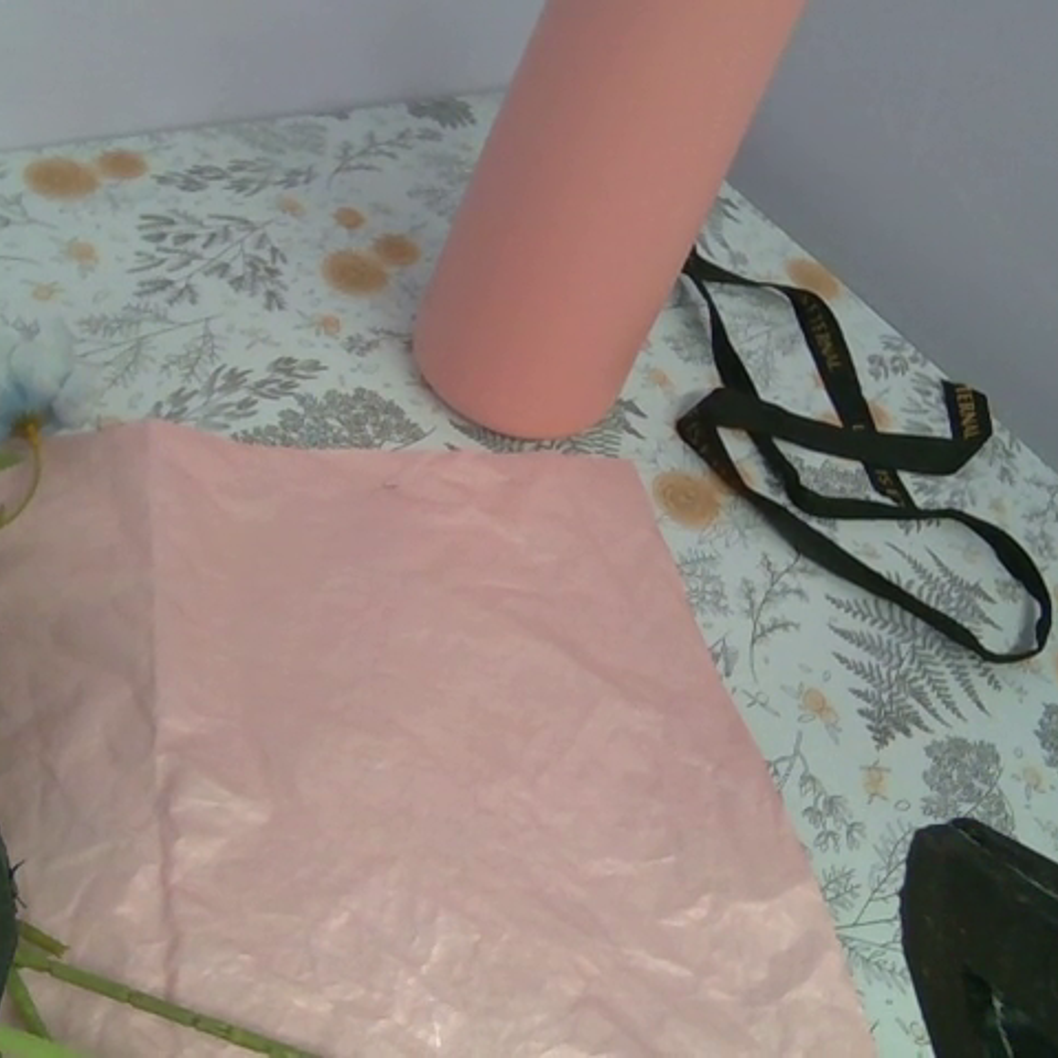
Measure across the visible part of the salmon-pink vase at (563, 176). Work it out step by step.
Physical size ~ 10.5 cm
Opposite edges: (487, 140), (693, 237)
Size in the image = sqrt((693 - 487)**2 + (237 - 140)**2) = 228 px
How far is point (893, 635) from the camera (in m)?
0.516
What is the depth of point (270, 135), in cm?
64.4
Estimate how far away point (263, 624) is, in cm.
41.3
